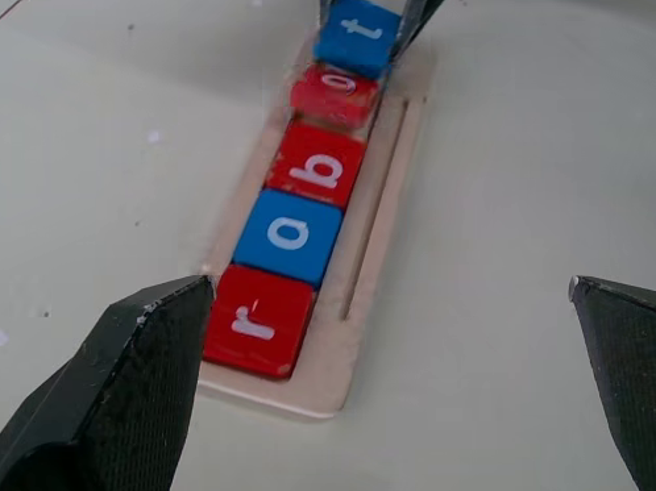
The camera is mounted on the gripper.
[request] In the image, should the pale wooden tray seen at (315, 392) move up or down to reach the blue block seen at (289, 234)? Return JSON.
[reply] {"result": "up"}
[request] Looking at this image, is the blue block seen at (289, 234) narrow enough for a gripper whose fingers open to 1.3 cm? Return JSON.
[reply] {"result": false}
